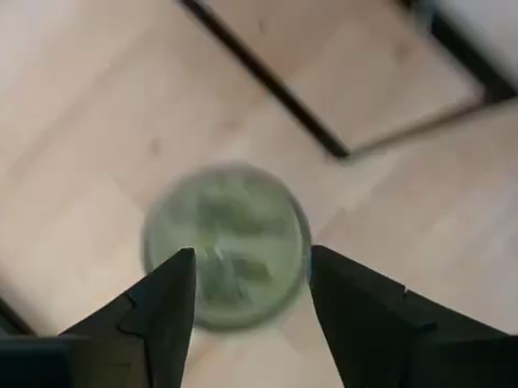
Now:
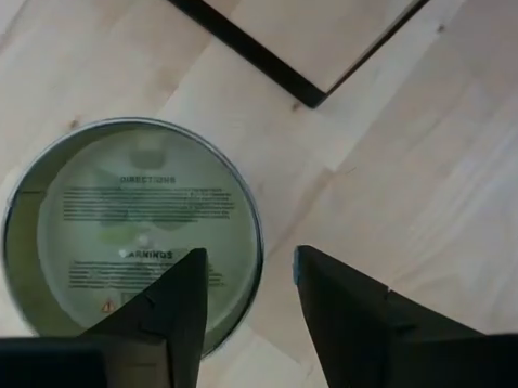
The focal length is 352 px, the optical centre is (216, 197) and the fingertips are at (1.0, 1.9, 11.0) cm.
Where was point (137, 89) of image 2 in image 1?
[206, 126]
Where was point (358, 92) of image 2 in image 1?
[373, 155]
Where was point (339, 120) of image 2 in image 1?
[357, 174]
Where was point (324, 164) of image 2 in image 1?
[341, 205]
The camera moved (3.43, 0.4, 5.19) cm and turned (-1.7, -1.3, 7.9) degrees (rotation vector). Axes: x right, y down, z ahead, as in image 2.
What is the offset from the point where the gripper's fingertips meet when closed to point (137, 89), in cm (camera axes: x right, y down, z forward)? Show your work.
Same point in image 1: (206, 126)
Lens distortion: small
With the camera's turn undone = (206, 126) rotated by (1.7, 1.3, -7.9) degrees = (203, 117)
Parallax in x = 203 - 137 = 66 px
Pixels from centre = 203 - 216 = -13 px
Depth = (focal length * move right - pixels from centre * move ahead) / parallax = (352 * 3.43 - (-13) * 5.19) / 66 = (1207.36 - (-67.47)) / 66 = 1274.83 / 66 = 19.3 cm
Right of the camera = (x - centre x) * depth / focal length = (137 - 216) * 19.3 / 352 = -4.3 cm
Down from the camera = (y - centre y) * depth / focal length = (89 - 197) * 19.3 / 352 = -5.9 cm
From the fingertips = (right, down, depth) - fingertips = (-4.3, -5.9, 19.3) - (1.0, 1.9, 11.0) = (-5.3, -7.8, 8.3) cm
Would closing now pinch that exact spot? no
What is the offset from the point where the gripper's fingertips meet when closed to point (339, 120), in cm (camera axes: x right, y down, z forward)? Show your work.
Same point in image 1: (357, 174)
Lens distortion: small
With the camera's turn undone = (357, 174) rotated by (1.7, 1.3, -7.9) degrees = (362, 143)
Parallax in x = 362 - 339 = 23 px
Pixels from centre = 362 - 216 = 146 px
Depth = (focal length * move right - pixels from centre * move ahead) / parallax = (352 * 3.43 - 146 * 5.19) / 23 = (1207.36 - 757.74) / 23 = 449.62 / 23 = 19.5 cm
Right of the camera = (x - centre x) * depth / focal length = (339 - 216) * 19.5 / 352 = 6.8 cm
Down from the camera = (y - centre y) * depth / focal length = (120 - 197) * 19.5 / 352 = -4.3 cm
From the fingertips = (right, down, depth) - fingertips = (6.8, -4.3, 19.5) - (1.0, 1.9, 11.0) = (5.8, -6.2, 8.5) cm
Would closing now pinch that exact spot? no
